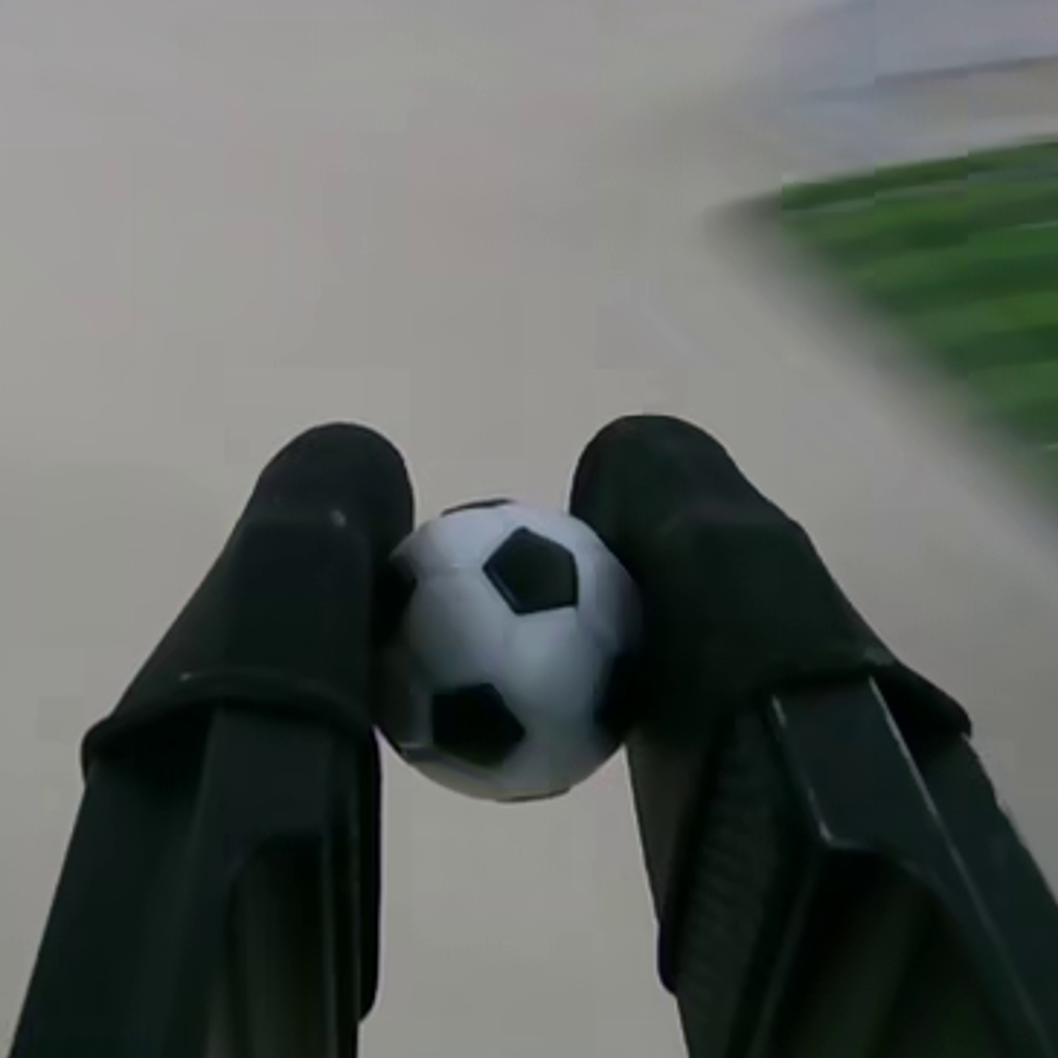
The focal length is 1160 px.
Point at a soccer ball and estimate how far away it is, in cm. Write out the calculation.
Position in the image: (510, 635)
Edges: (491, 797), (525, 508)
Size in the image = sqrt((525 - 491)^2 + (797 - 508)^2) = 291 px
True size ≈ 2.0 cm
Depth = focal length * true size / size in the image = 1160 * 2.0 / 291 = 8.0 cm
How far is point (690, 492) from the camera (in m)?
0.08
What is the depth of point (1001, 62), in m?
0.33
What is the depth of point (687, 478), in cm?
8.1
